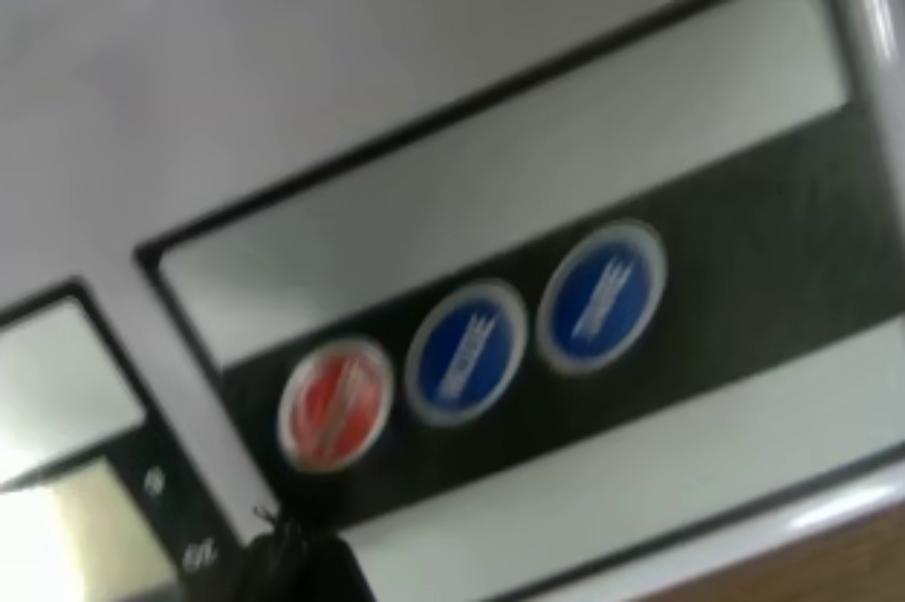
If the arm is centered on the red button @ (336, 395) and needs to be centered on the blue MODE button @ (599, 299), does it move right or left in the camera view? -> right
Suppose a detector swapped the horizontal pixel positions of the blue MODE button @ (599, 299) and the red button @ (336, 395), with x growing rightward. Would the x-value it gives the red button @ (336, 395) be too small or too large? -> too large
